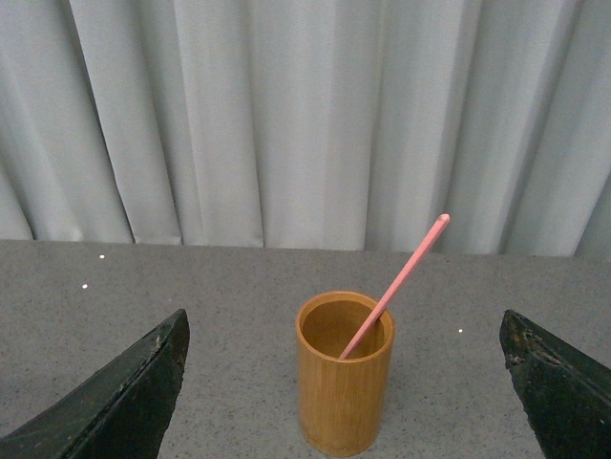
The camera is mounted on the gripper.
At what distance from the camera does the holder appear? Round it. 29 cm
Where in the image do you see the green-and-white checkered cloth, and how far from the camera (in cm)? There isn't a green-and-white checkered cloth in this view.
